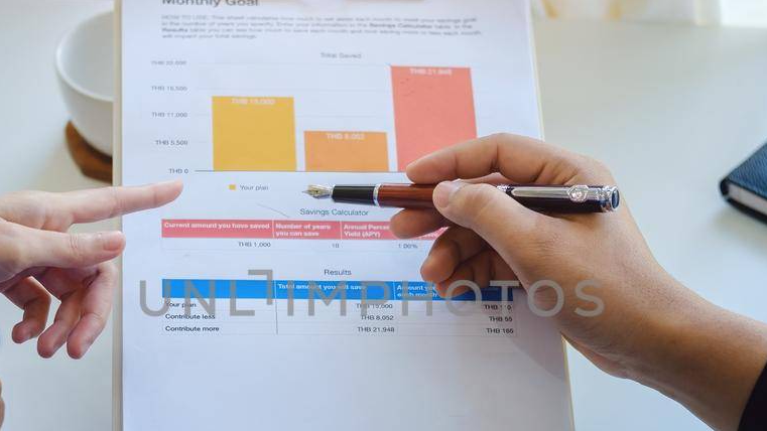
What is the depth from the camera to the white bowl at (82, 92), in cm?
97.0
